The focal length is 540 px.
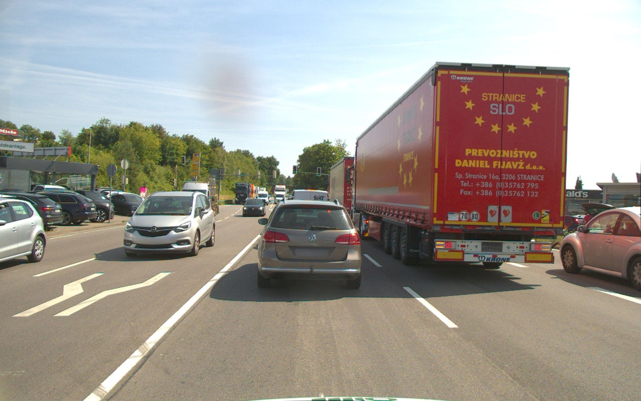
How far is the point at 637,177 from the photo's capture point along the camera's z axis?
4019 cm

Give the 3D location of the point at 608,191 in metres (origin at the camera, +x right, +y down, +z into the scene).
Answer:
(19.58, -0.36, 37.32)

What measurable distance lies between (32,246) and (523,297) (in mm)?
10302

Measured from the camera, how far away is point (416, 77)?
10.1 m

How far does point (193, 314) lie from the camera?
690cm

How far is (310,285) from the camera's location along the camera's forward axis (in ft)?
29.9

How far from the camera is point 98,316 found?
6952mm

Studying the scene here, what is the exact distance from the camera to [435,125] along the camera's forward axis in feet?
33.5

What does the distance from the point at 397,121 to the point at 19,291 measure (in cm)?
930

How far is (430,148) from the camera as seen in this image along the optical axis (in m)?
10.4

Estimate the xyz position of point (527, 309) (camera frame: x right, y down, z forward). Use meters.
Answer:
(2.88, 1.52, 7.70)

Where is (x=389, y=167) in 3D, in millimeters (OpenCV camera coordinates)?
(1807, -805, 15233)

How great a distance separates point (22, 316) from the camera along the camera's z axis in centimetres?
695

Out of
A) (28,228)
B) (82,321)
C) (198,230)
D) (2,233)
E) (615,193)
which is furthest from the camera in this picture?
(615,193)

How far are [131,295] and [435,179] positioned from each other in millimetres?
5613

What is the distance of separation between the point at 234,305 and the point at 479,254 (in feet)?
16.7

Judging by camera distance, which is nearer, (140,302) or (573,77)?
(140,302)

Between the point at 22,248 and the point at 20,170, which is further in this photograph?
the point at 20,170

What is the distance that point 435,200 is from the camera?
33.5 ft

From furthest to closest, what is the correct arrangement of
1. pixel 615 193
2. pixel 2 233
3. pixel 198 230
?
pixel 615 193, pixel 198 230, pixel 2 233

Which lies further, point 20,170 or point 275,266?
point 20,170

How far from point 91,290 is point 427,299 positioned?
214 inches

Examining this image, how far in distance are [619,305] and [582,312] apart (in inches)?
43.8
